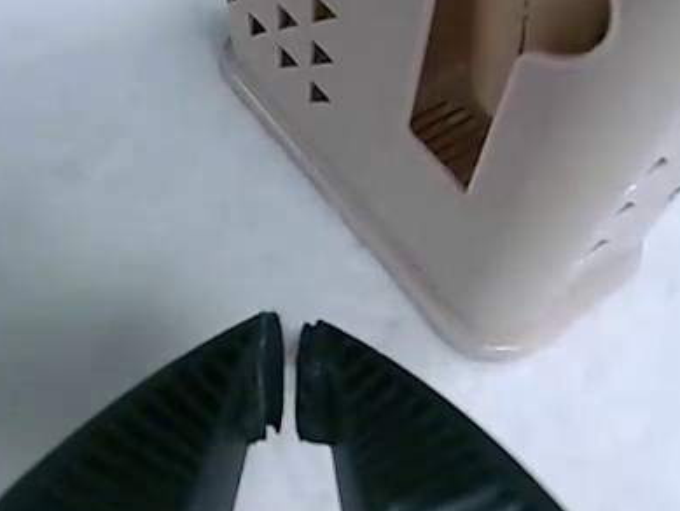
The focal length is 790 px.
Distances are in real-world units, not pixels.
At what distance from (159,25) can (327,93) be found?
0.10m

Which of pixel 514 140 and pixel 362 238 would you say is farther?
pixel 362 238

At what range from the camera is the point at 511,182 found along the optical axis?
0.527ft

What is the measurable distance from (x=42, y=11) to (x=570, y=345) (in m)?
0.21

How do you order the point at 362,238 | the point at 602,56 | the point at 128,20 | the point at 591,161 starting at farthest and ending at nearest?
the point at 128,20 > the point at 362,238 > the point at 591,161 > the point at 602,56

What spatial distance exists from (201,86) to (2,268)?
0.09 metres

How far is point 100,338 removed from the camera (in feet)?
0.71

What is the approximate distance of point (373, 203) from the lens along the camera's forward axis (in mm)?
226

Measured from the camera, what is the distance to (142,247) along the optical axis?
232mm

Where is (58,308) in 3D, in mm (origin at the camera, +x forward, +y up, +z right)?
(221, -15, -79)

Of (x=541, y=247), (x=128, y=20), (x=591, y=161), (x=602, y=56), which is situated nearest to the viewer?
(x=602, y=56)

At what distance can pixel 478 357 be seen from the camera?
22.2cm

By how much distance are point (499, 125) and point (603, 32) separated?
0.112 ft

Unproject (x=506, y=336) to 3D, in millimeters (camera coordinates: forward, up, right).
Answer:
(217, -22, 45)

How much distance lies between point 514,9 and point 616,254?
0.10m

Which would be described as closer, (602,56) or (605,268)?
(602,56)

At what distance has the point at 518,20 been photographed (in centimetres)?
13.9

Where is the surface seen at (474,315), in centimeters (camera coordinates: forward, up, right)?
(21.2, -1.6, 3.6)

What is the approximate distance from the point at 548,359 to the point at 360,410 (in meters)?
0.12

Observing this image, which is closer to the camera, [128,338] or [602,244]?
[602,244]

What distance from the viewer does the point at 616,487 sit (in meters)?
0.21

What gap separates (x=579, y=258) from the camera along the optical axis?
18.7 centimetres

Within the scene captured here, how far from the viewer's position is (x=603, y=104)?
0.13m
